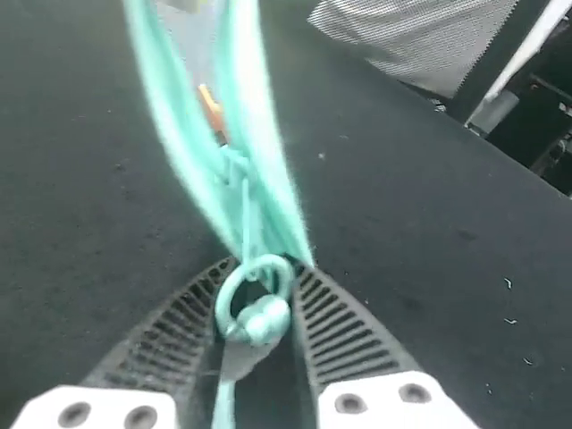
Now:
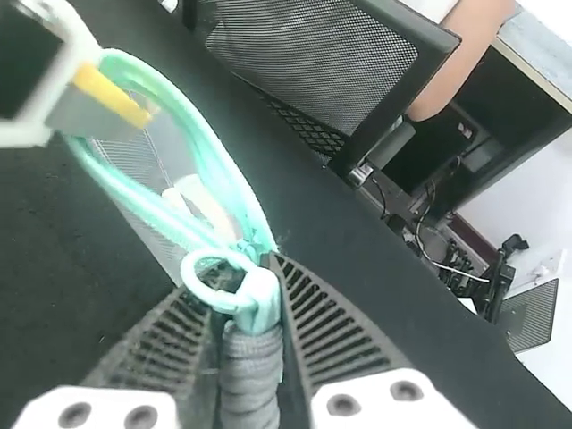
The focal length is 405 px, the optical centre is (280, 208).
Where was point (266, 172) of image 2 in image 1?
[379, 108]
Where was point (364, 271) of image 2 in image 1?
[509, 198]
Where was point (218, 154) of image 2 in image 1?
moved
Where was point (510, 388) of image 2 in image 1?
out of view
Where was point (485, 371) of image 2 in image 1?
out of view
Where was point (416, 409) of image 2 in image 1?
on the gripper
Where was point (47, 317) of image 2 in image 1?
[188, 232]
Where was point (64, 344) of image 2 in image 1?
[207, 256]
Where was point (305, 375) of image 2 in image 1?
on the gripper
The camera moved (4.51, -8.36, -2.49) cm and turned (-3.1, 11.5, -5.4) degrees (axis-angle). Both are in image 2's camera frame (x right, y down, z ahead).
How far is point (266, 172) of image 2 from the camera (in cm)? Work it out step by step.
In image 1: (379, 108)
Lens distortion: small
With the camera's turn undone = (379, 108) rotated by (3.1, -11.5, 5.4) degrees = (306, 94)
Parallax in y = 94 - 172 = -78 px
Pixels from centre = 94 - 208 = -114 px
Depth = (focal length * move down - pixels from centre * move ahead) / parallax = (405 * (-8.36) - (-114) * (-2.49)) / (-78) = (-3385.8 - 283.86) / (-78) = -3669.66 / (-78) = 47.0 cm
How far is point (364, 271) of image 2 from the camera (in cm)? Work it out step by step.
In image 1: (509, 198)
Lens distortion: small
With the camera's turn undone = (509, 198) rotated by (3.1, -11.5, 5.4) degrees = (413, 194)
Parallax in y = 194 - 271 = -77 px
Pixels from centre = 194 - 208 = -14 px
Depth = (focal length * move down - pixels from centre * move ahead) / parallax = (405 * (-8.36) - (-14) * (-2.49)) / (-77) = (-3385.8 - 34.86) / (-77) = -3420.66 / (-77) = 44.4 cm
